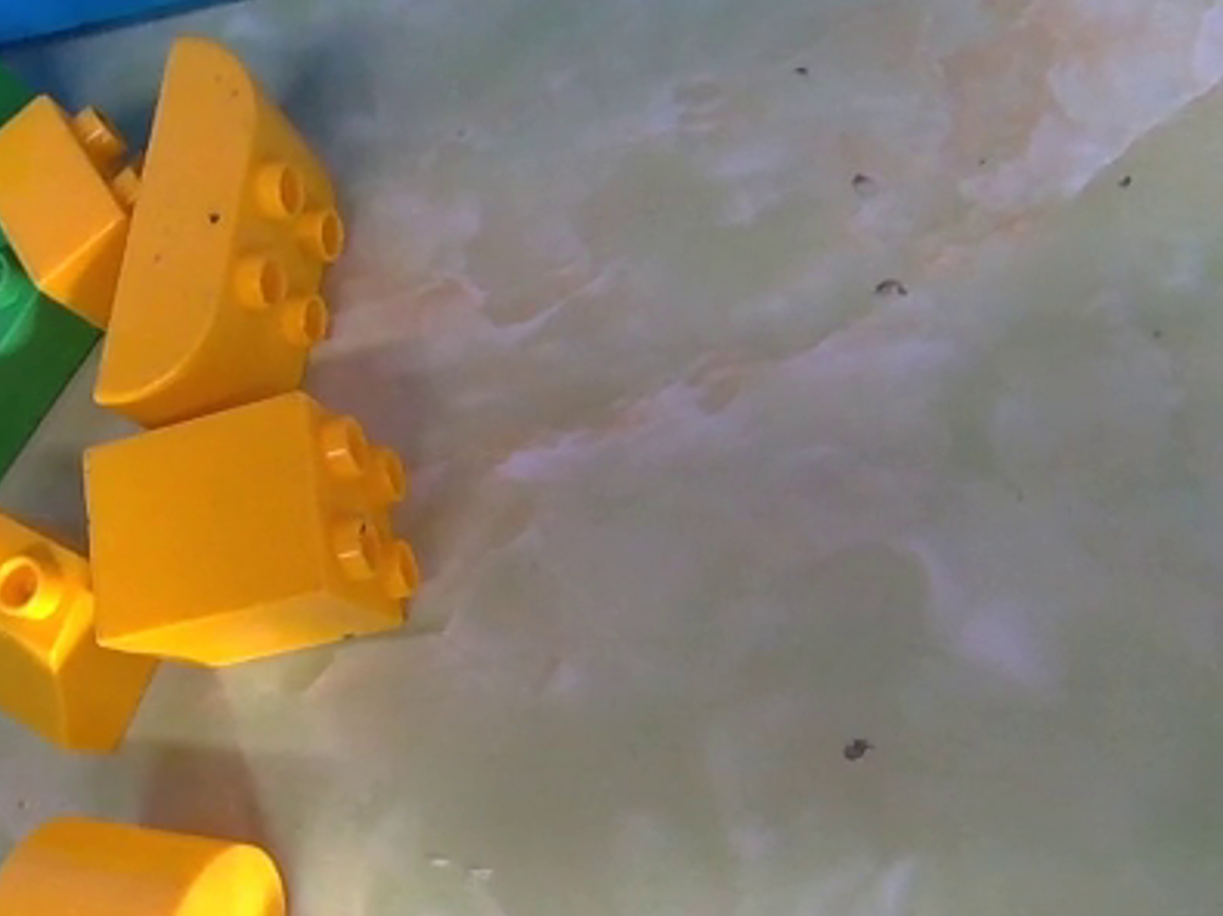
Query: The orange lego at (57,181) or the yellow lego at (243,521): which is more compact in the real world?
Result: the orange lego
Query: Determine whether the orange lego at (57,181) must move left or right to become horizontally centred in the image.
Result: right
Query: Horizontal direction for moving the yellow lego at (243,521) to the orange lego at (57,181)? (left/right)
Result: left
